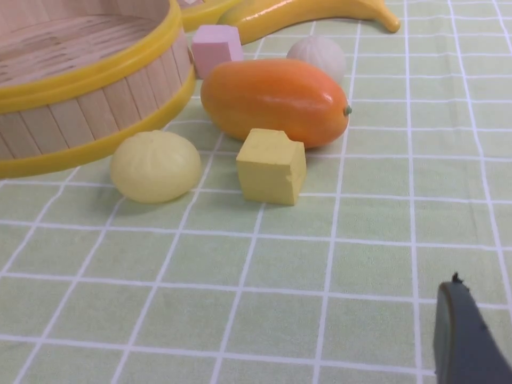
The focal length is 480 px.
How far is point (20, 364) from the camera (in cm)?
25.1
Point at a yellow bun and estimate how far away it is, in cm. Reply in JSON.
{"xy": [156, 158], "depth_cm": 30.8}
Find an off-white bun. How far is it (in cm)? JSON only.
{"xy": [315, 49], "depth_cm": 38.1}
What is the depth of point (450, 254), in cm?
27.2
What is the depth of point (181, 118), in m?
0.392
